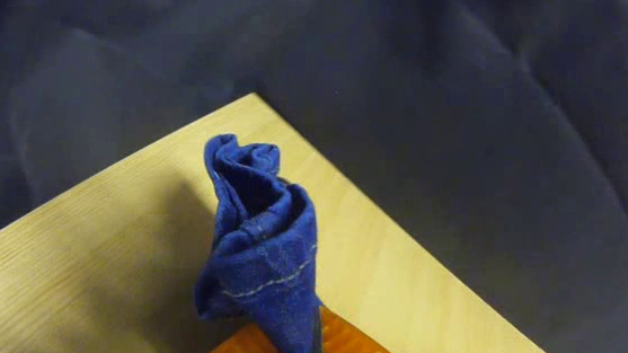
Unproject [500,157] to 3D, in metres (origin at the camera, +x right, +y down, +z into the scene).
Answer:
(0.274, -0.029, 0.481)

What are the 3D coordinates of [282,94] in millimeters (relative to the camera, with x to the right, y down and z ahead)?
(-52, -154, 580)

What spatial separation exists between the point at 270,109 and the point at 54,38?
0.415m

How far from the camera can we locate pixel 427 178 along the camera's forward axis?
56.0 centimetres

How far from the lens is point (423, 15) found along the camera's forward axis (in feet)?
1.386

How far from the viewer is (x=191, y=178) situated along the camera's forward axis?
39.6 cm

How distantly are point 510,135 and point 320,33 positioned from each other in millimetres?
325

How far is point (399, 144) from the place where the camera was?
550 millimetres

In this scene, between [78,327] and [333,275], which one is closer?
[78,327]

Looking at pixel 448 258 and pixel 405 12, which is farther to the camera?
pixel 448 258

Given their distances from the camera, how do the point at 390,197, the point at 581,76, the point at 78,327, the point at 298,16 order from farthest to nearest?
the point at 390,197
the point at 298,16
the point at 581,76
the point at 78,327

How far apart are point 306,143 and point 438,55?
0.281m

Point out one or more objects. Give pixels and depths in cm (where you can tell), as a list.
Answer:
- dark blue denim jeans (262,241)
- pale wooden tabletop (58,287): 21.7 cm

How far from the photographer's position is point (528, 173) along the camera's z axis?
1.552ft

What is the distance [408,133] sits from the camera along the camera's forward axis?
53.2cm

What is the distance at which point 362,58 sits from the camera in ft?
1.625

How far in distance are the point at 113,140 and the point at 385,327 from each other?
599 mm

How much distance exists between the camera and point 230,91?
1.985 feet
